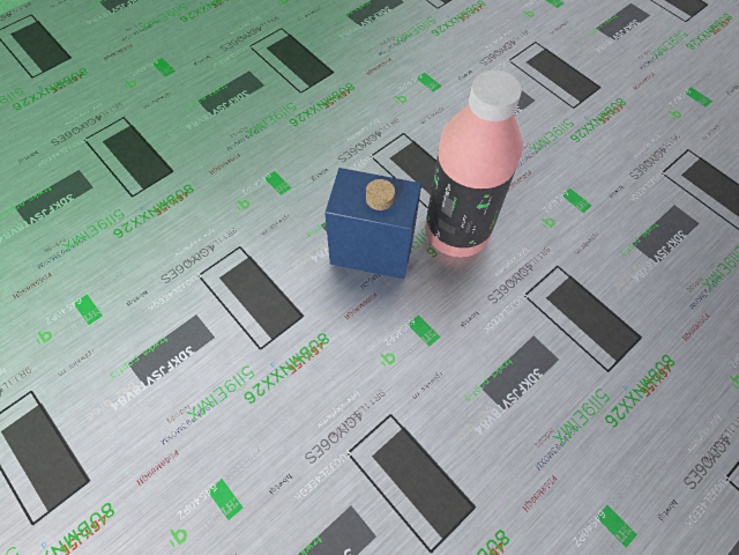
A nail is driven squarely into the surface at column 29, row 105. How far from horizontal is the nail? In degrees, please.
90 deg
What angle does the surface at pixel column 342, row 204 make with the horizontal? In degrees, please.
0 deg
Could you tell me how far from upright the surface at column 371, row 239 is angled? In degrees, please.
0 deg
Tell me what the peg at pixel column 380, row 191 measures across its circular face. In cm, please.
2.1cm
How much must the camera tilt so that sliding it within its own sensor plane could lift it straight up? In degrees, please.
63 deg
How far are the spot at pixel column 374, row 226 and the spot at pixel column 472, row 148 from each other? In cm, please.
8.7cm
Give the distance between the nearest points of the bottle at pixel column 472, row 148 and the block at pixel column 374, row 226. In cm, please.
1.1cm
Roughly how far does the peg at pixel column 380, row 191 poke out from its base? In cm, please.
0.9cm
